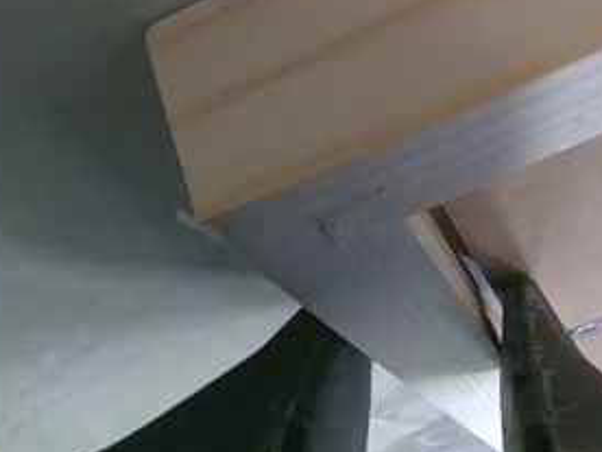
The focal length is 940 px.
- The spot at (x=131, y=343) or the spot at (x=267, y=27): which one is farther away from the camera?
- The spot at (x=131, y=343).
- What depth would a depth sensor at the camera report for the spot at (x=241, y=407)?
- 9.4 centimeters.
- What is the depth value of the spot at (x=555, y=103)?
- 7.7 centimeters.
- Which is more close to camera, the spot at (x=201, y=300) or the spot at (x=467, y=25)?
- The spot at (x=467, y=25).
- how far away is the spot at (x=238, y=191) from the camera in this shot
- 7.9 centimeters.
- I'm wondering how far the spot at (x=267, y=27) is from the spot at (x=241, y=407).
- 3.6 centimeters.
